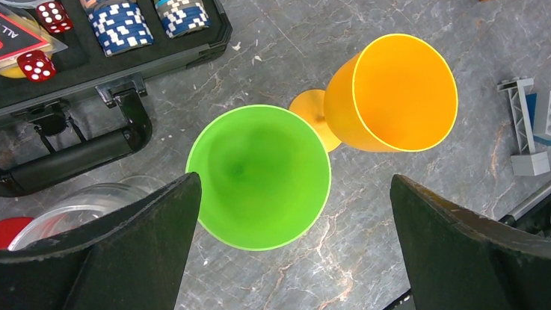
**With col = 1 - int(2 * x / width), which index would the orange cup @ x=385, y=108 get, column 0 or column 1?**
column 0

**Which side of the image centre is crowded by the black case @ x=22, y=100, right or left?**
left

**Which side should I shove the black case @ x=22, y=100 from, left or right, so it slides out of the frame across the more distant side edge?**
left

**From the camera's view, is it false that the orange cup @ x=385, y=108 is to the left of the gripper?**
yes

